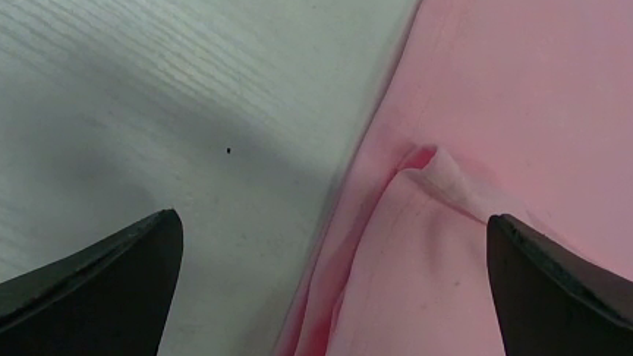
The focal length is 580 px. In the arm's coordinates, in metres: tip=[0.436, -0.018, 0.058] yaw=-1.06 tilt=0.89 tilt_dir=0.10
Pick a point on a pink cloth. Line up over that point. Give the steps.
Pink cloth: pixel (610, 81)
Spot straight below the gripper: (285, 200)
Gap right in the picture ≈ 0.138 m
Gap up in the picture ≈ 0.041 m
Picture right, in the arm's axes = (cos(yaw), sin(yaw)) = (cos(-1.06), sin(-1.06)) = (0.489, -0.872)
Picture up, in the arm's axes = (-sin(yaw), cos(yaw)) = (0.872, 0.489)
Move = gap right × picture right + gap up × picture up = 0.138 × (0.489, -0.872) + 0.041 × (0.872, 0.489) = (0.103, -0.100) m
Goal = tip + move = (0.436, -0.018) + (0.103, -0.100) = (0.539, -0.118) m
Length of the move = √(0.103² + (-0.100)²) = 0.144 m
Already lined up (within 0.02 m)? 0.144 ≥ 0.02, so no
